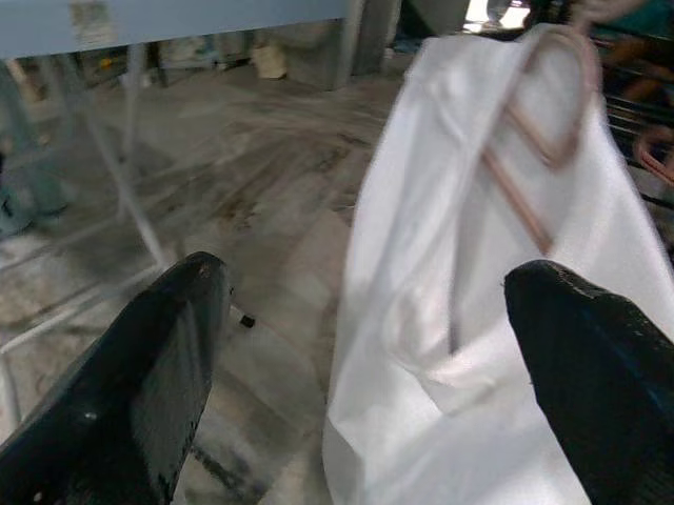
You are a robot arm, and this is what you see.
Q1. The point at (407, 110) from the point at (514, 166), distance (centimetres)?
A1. The distance is about 14.9 centimetres.

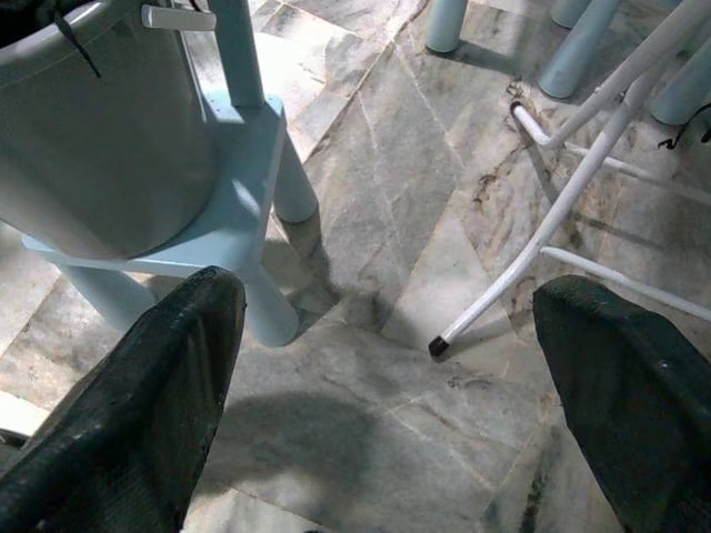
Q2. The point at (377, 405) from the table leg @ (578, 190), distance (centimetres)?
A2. The distance is about 45.4 centimetres.

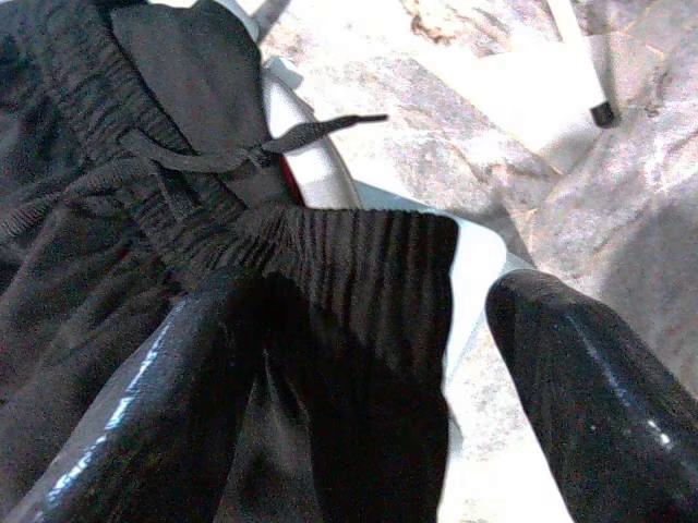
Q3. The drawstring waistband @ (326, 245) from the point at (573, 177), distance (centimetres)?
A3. The distance is about 66.6 centimetres.

